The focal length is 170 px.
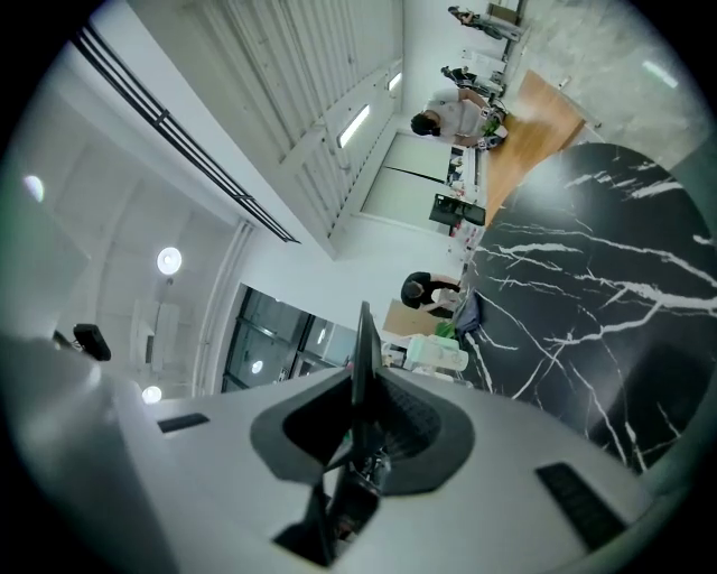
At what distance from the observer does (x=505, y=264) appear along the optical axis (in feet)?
1.348

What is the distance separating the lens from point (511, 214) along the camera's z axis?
41.1cm

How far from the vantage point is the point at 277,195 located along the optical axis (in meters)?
1.505

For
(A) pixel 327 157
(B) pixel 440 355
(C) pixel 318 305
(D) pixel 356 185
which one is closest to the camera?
(B) pixel 440 355

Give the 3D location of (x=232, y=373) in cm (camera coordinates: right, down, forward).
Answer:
(-332.1, 223.1, 338.6)

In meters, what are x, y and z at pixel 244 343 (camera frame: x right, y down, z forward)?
(-2.885, 1.402, 3.520)

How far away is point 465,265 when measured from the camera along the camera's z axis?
300.1cm

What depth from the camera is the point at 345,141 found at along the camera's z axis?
2025 millimetres

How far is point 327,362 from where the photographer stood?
126.78 inches

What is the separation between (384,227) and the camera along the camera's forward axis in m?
3.421

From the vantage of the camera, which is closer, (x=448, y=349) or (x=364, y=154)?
(x=448, y=349)

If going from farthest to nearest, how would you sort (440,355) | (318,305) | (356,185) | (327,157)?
1. (356,185)
2. (318,305)
3. (327,157)
4. (440,355)

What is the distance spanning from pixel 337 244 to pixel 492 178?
284.2cm

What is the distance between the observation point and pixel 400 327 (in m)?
2.901

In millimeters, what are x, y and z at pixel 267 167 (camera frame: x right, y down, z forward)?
(-868, -1071, 1226)

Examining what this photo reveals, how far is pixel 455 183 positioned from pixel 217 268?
608.6cm

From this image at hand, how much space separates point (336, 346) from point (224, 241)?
358.3cm

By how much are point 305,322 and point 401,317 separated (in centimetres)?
195.3

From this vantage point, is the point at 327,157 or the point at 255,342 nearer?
the point at 327,157

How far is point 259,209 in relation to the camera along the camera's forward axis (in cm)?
233.4

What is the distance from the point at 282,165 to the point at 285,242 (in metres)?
2.244

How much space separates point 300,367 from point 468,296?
3.618m

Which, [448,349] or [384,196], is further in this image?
[384,196]
